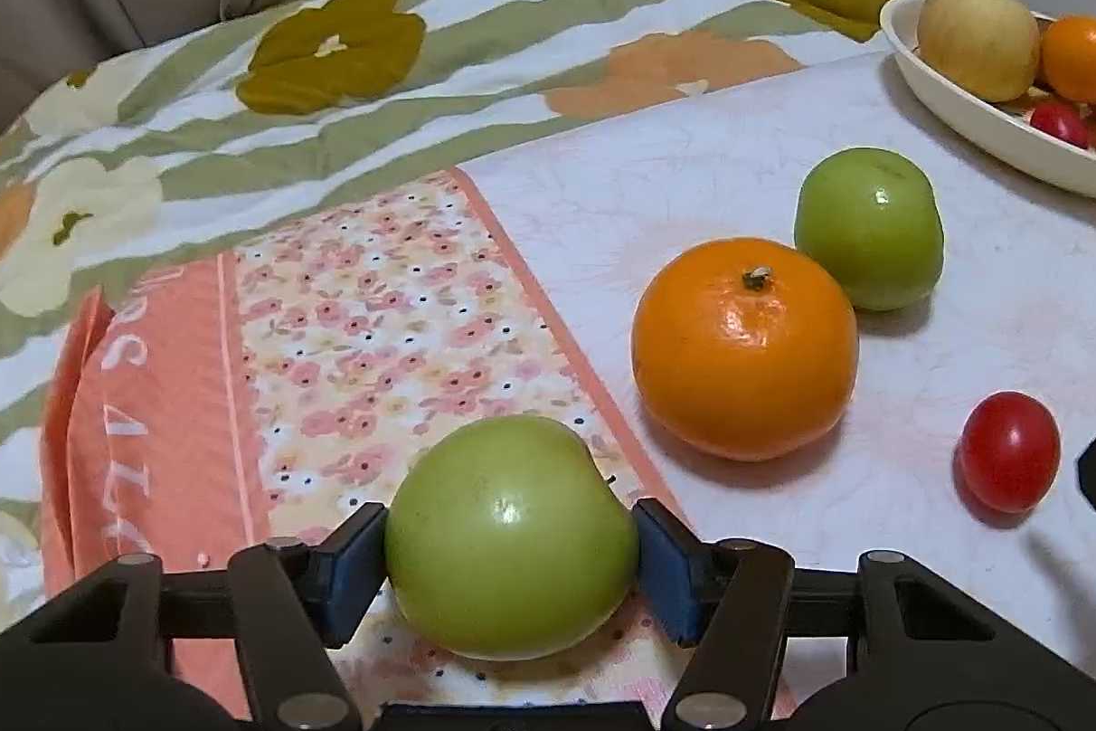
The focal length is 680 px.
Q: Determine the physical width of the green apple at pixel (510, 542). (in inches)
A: About 1.9 inches.
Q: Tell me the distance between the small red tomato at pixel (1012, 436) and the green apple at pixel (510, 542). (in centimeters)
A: About 13.3 centimeters.
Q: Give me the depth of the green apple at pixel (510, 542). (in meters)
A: About 0.121 meters.
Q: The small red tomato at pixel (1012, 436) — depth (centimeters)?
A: About 14.0 centimeters.
